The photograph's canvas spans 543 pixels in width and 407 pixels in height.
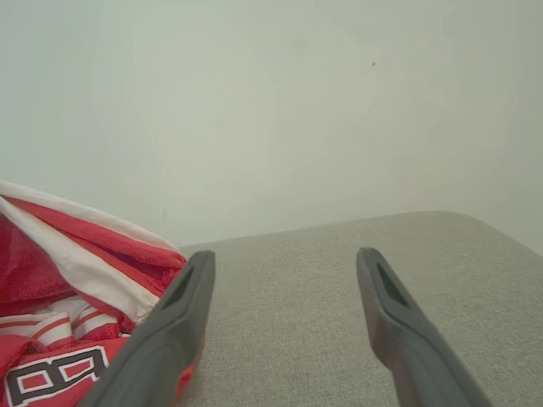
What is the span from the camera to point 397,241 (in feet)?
1.381

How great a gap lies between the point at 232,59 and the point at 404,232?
365 millimetres

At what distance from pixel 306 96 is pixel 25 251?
45.9 centimetres

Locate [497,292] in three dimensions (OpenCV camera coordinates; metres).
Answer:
(0.209, 0.081, 0.304)

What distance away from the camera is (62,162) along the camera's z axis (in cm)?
60.6

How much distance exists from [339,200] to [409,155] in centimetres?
14.7

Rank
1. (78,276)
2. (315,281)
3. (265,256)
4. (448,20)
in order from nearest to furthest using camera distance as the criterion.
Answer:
1. (78,276)
2. (315,281)
3. (265,256)
4. (448,20)

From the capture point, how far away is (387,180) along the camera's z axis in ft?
2.095

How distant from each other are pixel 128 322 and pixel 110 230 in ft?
0.219

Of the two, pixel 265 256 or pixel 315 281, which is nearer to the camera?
pixel 315 281

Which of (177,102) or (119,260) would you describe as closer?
(119,260)

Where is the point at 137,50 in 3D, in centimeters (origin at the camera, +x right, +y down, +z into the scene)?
(-19.5, -22.2, 56.5)

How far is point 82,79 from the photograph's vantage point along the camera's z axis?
57.3 centimetres

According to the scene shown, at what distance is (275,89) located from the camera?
588mm

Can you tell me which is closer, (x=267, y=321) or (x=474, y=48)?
(x=267, y=321)

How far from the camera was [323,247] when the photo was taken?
0.425 metres

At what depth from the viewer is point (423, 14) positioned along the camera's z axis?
56.4 cm

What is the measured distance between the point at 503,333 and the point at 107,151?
596mm

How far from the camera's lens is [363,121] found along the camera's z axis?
60.6 centimetres

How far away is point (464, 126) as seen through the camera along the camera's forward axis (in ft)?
2.016

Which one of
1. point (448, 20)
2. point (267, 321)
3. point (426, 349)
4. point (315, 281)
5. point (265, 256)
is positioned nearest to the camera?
point (426, 349)

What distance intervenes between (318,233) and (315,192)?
18.1 cm

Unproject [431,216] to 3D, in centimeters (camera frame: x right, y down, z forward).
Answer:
(23.3, 1.9, 50.3)
